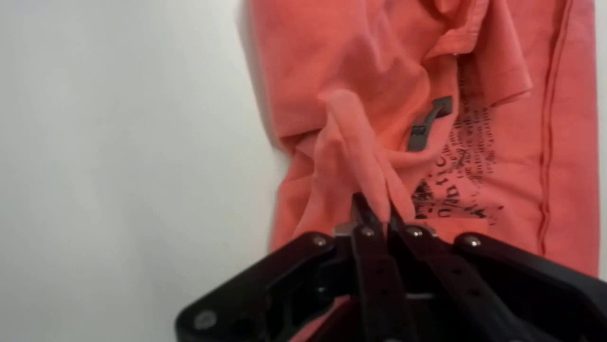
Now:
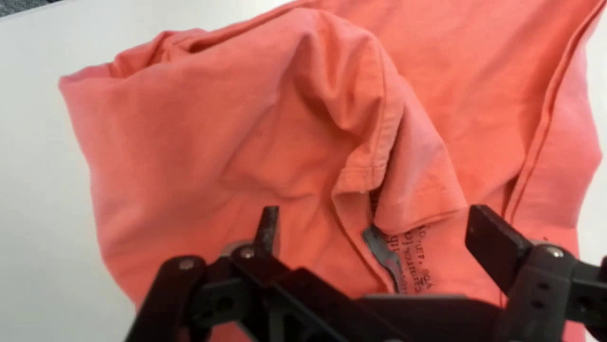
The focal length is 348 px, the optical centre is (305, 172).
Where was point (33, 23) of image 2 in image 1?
out of view
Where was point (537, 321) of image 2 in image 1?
on the gripper
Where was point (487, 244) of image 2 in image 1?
on the gripper
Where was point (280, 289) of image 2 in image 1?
on the gripper
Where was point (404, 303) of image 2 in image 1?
on the gripper
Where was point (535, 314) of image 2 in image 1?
on the gripper
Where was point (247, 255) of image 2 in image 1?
on the gripper
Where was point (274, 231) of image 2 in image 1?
on the gripper
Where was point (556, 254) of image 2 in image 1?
on the gripper
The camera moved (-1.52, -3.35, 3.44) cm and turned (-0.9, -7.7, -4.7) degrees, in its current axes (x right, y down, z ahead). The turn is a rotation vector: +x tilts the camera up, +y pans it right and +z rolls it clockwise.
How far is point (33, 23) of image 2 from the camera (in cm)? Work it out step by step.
In image 1: out of view, so can't triangulate
Depth by eye ≈ 20.3 cm
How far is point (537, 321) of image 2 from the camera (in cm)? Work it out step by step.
In image 1: it moves with the camera, so can't triangulate
Depth by eye ≈ 7.6 cm
